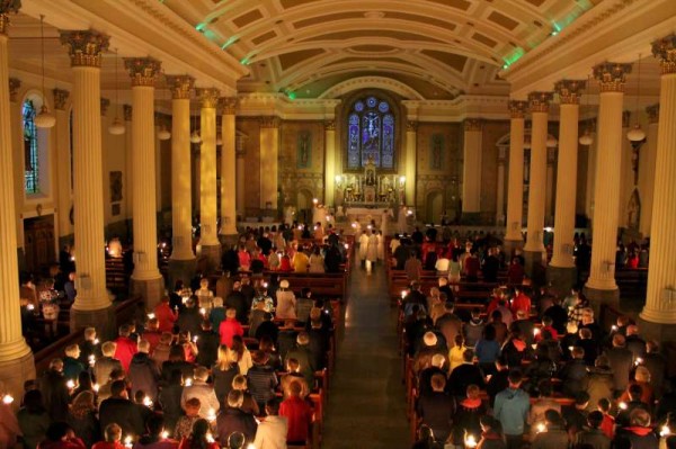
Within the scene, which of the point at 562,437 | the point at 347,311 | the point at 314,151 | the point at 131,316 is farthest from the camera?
the point at 314,151

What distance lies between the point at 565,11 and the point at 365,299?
396 inches

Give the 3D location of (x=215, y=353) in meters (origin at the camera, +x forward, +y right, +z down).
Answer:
(11.77, -2.16, 2.29)

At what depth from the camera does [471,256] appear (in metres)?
20.8

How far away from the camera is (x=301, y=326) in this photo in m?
14.7

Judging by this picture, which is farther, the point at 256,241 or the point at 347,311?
the point at 256,241

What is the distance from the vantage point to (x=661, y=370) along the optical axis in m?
11.1

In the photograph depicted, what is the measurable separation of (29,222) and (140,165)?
7499 millimetres

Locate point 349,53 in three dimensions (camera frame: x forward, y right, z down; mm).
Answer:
(33969, 604, -8741)

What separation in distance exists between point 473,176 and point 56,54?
2438 centimetres

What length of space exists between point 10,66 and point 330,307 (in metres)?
13.4

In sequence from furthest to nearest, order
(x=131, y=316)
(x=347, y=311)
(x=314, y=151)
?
(x=314, y=151) → (x=347, y=311) → (x=131, y=316)

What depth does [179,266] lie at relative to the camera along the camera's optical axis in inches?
837

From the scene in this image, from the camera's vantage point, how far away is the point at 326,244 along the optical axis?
24.9 meters

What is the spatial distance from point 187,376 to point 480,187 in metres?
30.9

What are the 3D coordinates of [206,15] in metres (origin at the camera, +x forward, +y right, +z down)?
(19.95, -3.94, -6.28)

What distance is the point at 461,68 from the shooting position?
112 feet

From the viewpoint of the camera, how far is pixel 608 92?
17328 millimetres

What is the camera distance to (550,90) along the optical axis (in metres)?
23.1

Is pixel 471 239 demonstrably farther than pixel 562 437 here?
Yes

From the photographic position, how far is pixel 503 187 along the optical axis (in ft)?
127

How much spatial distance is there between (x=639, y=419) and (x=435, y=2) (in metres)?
16.6
